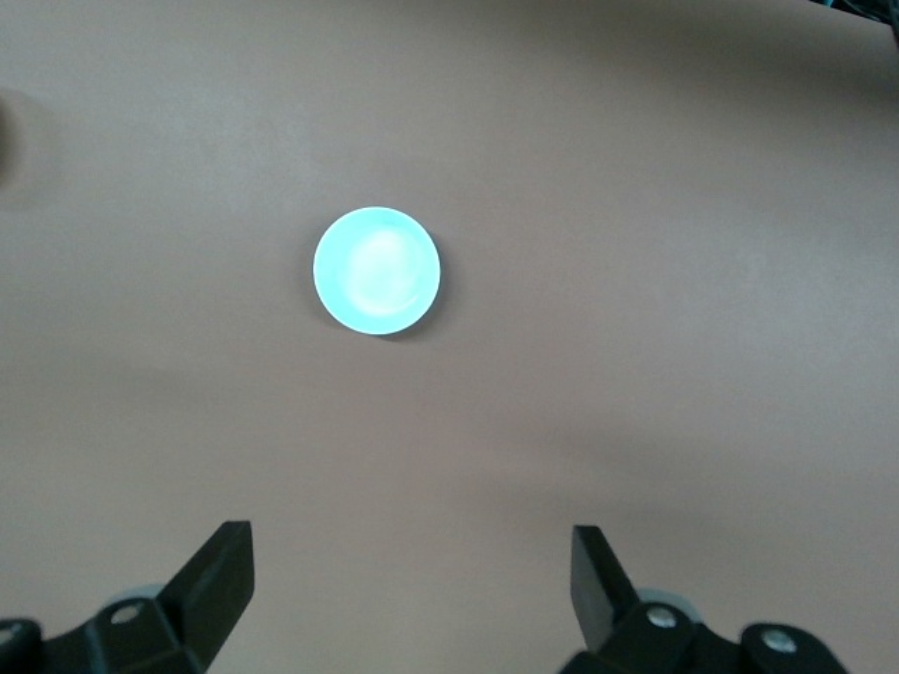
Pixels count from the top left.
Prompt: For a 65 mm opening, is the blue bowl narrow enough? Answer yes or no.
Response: No.

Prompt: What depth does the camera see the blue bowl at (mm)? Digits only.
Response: 555

